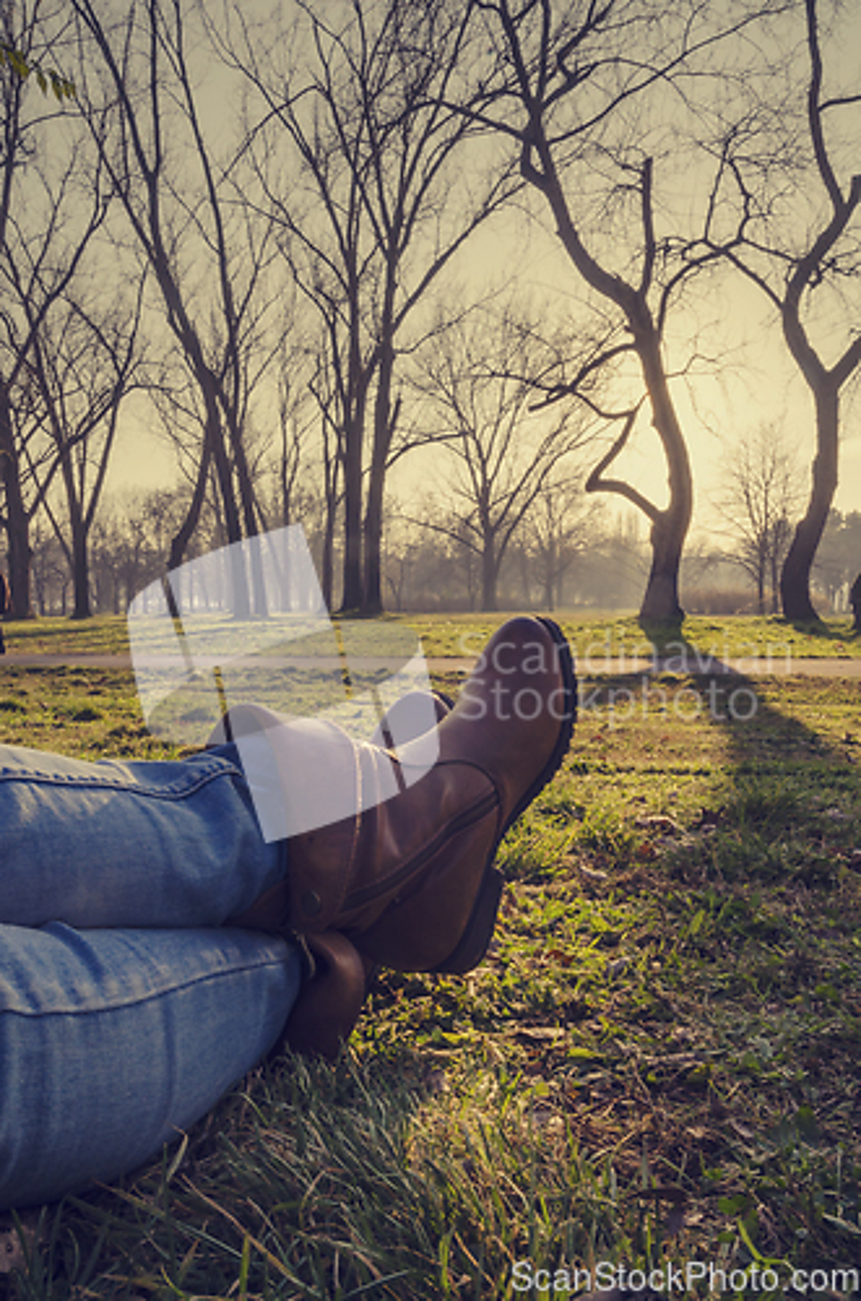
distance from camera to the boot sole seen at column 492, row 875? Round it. Roughly 68 cm.
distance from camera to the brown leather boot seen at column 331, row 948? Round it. Roughly 56 cm.
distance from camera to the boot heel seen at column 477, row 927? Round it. Roughly 65 cm.
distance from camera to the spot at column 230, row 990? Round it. Roughly 50 cm.
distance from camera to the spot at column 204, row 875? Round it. Roughly 52 cm.
